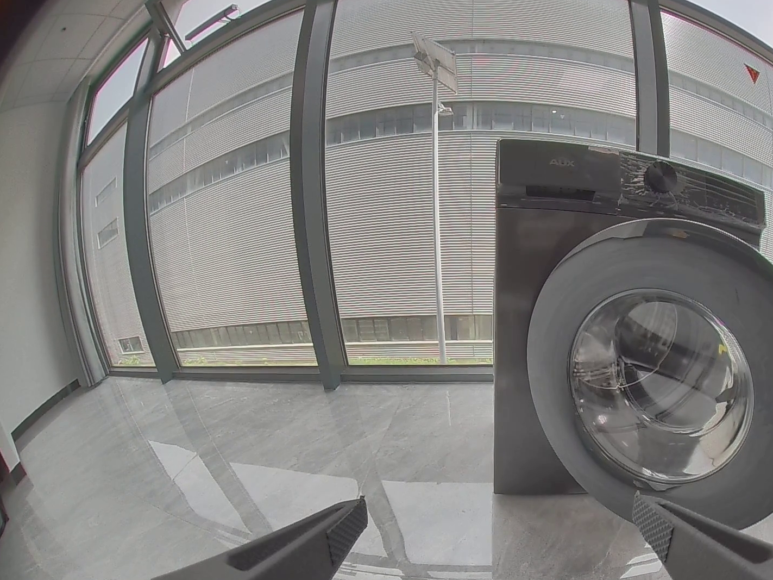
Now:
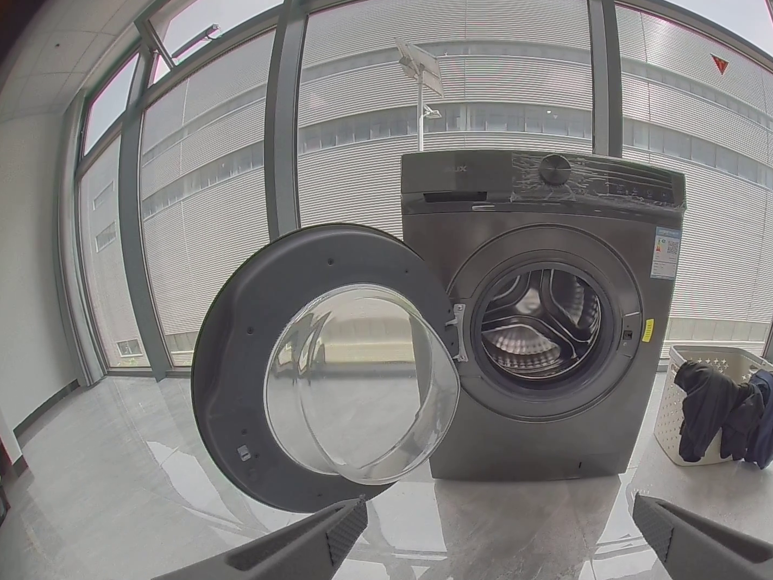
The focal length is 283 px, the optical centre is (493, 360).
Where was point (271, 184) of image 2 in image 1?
[298, 175]
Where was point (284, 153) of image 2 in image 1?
[312, 143]
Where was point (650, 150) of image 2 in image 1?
[685, 159]
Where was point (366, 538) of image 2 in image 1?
[431, 565]
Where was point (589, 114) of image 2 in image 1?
[634, 118]
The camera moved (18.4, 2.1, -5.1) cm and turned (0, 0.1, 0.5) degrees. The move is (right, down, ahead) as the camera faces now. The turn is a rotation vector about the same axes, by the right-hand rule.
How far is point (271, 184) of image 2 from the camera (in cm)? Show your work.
In image 1: (298, 175)
Lens distortion: too large to triangulate
Depth by eye ≈ 92.3 cm
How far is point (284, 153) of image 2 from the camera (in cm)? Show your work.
In image 1: (312, 143)
Lens distortion: too large to triangulate
Depth by eye ≈ 92.6 cm
